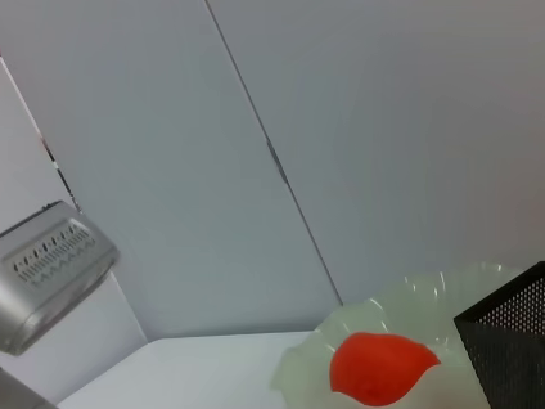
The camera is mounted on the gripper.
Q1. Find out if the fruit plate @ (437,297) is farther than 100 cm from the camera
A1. no

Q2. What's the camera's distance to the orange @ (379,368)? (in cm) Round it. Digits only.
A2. 55

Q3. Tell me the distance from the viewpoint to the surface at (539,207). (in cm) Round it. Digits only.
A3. 63

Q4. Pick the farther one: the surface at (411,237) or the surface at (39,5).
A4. surface at (39,5)

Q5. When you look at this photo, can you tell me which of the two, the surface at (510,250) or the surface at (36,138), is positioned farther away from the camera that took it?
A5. surface at (36,138)

